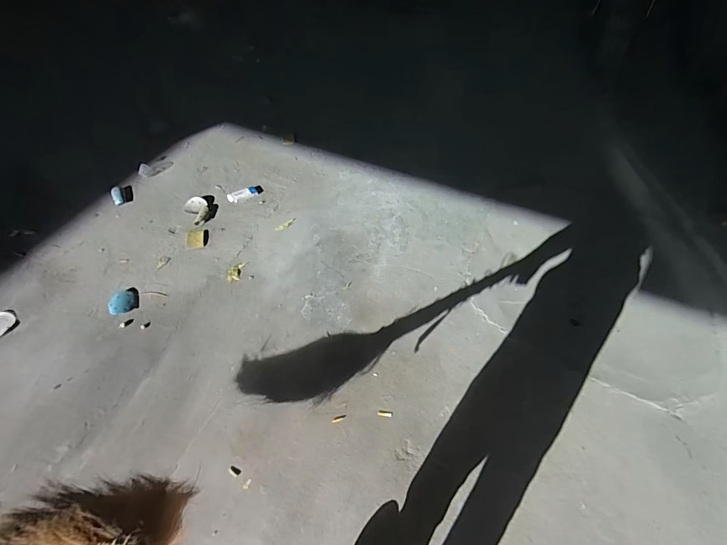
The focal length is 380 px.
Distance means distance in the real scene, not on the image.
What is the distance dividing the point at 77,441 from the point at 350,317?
98.4cm

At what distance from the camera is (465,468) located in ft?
4.114

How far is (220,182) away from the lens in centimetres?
197.0

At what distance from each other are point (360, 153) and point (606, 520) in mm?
1923

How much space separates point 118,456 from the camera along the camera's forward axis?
114.6 centimetres

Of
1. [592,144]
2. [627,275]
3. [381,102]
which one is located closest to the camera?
[627,275]

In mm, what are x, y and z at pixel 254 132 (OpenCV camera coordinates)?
(-656, -846, 2272)

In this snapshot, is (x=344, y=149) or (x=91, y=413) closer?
(x=91, y=413)

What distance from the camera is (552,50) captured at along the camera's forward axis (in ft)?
6.039

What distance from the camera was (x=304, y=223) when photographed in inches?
72.18

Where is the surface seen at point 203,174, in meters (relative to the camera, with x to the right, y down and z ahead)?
(-0.847, -0.520, 1.987)

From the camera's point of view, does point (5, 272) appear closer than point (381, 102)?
Yes

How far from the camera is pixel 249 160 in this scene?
210.8 cm

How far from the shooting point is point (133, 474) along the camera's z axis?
99.0 cm

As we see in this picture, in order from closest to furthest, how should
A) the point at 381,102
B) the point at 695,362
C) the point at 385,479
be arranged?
the point at 385,479 < the point at 695,362 < the point at 381,102

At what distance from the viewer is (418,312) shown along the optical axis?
1581mm

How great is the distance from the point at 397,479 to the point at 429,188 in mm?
1377

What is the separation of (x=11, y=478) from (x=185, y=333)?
1.990ft

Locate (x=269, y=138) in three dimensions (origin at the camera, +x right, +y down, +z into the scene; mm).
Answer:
(-560, -802, 2244)

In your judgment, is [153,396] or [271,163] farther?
[271,163]

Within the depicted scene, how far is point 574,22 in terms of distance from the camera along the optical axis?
177.7cm

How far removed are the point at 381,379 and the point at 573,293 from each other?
954mm

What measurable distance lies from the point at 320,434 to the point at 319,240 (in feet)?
2.860
